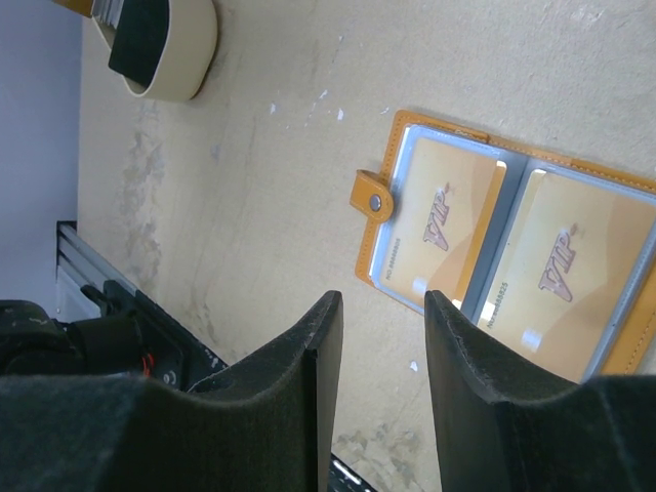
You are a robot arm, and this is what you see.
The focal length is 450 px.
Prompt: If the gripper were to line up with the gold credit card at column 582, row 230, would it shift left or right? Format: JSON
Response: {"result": "right"}

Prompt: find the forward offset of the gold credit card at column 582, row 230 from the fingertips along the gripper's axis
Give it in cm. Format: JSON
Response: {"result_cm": 4.4}

